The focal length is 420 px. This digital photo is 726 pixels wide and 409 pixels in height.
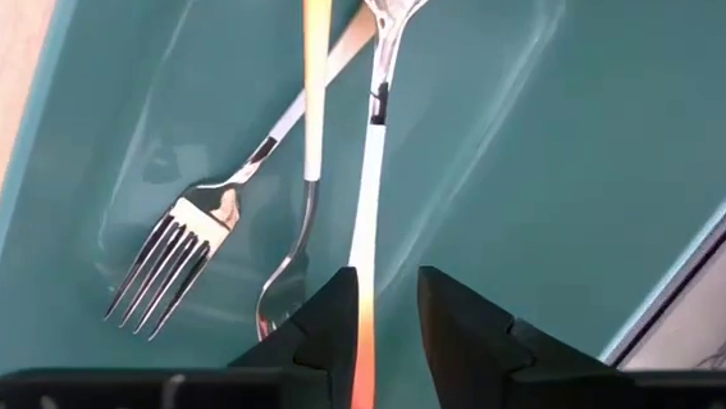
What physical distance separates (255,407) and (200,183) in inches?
4.47

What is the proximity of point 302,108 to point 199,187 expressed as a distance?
4.3cm

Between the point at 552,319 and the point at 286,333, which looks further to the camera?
the point at 552,319

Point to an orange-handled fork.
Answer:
(368, 233)

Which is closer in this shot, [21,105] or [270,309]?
[21,105]

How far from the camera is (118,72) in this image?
0.344 ft

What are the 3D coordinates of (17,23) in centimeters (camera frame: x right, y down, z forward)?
(-9.3, -4.8, 10.9)

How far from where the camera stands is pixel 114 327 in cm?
13.5

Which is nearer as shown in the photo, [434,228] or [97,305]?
[97,305]

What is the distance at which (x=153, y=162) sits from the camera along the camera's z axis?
5.21 inches

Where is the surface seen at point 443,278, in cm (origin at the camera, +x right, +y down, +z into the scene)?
(1.9, 1.8, 9.8)

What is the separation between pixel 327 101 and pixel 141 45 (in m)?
0.056

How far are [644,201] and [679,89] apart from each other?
0.101 ft

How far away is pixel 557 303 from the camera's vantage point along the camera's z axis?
0.405 feet

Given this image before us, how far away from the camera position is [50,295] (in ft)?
0.366

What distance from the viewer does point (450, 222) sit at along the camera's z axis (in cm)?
16.5

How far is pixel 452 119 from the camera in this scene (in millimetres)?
155

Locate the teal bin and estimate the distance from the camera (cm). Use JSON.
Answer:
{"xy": [485, 144], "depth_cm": 16.0}

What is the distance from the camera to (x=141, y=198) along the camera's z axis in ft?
0.443
